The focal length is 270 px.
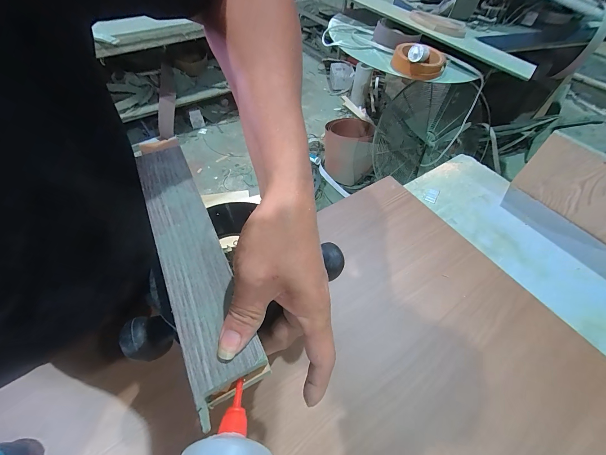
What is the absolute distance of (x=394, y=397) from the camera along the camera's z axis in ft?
1.413

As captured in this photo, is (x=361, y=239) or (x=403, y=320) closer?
(x=403, y=320)

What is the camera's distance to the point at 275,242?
180mm

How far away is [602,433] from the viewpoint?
412mm

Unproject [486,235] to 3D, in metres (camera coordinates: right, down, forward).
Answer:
(0.492, 0.021, 0.713)

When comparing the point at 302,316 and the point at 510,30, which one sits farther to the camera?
the point at 510,30

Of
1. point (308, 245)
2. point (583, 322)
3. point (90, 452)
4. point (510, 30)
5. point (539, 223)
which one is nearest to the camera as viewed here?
point (308, 245)

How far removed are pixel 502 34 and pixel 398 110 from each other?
64.4 cm

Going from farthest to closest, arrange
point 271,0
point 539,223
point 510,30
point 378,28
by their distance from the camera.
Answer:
point 510,30 → point 378,28 → point 539,223 → point 271,0

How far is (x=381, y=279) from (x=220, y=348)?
1.412ft

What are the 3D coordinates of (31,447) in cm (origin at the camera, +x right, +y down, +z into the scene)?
(-38.9, 31.5, 38.1)

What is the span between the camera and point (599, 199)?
2.152 ft

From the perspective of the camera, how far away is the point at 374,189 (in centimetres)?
70.3

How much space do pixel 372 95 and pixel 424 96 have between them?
62.9 cm

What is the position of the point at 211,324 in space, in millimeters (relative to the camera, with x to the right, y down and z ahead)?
(-71, 75, 205)

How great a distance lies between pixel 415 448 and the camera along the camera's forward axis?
0.391 metres

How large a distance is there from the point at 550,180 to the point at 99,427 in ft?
3.695

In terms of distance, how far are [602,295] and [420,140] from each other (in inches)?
47.78

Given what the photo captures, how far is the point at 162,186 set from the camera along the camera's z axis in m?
0.286

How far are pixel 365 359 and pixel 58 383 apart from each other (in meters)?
0.503

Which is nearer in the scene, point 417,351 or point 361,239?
point 417,351

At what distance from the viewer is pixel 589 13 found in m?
1.445

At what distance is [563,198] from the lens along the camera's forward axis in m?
0.723
